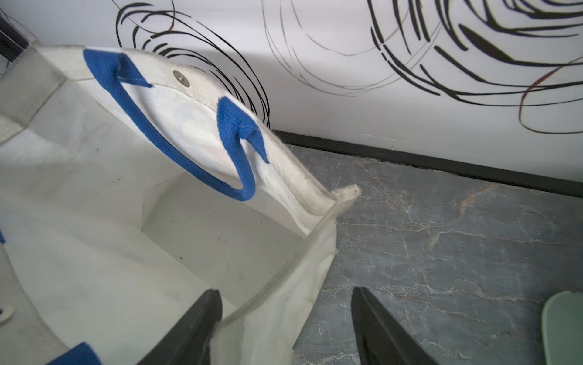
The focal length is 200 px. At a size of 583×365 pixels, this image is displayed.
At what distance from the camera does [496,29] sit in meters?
0.198

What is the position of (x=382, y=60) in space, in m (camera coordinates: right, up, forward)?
(0.123, 0.142, 0.257)

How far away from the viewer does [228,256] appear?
314 mm

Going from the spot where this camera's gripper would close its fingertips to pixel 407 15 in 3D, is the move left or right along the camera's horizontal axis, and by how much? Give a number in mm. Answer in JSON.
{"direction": "right", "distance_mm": 127}

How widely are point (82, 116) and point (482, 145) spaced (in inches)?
20.61

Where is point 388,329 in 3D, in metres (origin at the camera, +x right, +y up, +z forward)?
(0.034, -0.045, 0.067)

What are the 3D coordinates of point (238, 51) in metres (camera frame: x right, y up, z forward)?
(-0.073, 0.188, 0.317)

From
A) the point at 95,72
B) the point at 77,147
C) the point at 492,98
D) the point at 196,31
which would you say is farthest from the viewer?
the point at 196,31

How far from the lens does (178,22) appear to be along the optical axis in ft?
1.009

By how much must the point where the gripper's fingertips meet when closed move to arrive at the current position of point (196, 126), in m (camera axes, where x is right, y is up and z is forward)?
(-0.081, 0.096, 0.088)

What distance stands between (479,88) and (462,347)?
0.290 m

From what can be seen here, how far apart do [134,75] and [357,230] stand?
0.315 metres

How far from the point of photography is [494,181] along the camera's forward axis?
31.9 centimetres

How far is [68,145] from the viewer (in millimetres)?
217

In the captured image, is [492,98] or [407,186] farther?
[407,186]

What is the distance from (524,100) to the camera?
240mm

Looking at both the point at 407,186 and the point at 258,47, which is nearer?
the point at 258,47

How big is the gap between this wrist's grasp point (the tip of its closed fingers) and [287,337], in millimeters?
209

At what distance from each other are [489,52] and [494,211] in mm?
205

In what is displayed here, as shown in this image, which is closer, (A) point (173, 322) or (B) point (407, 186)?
(A) point (173, 322)

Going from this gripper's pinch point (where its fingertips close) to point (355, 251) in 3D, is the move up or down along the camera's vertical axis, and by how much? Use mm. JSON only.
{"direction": "down", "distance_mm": 45}

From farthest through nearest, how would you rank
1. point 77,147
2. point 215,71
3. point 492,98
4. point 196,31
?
point 215,71, point 196,31, point 492,98, point 77,147

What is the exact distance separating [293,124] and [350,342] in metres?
0.342

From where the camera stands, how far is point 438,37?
0.716 ft

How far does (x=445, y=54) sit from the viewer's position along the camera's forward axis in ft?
0.753

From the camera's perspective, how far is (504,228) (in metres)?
0.284

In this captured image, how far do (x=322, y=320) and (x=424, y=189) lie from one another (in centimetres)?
24.0
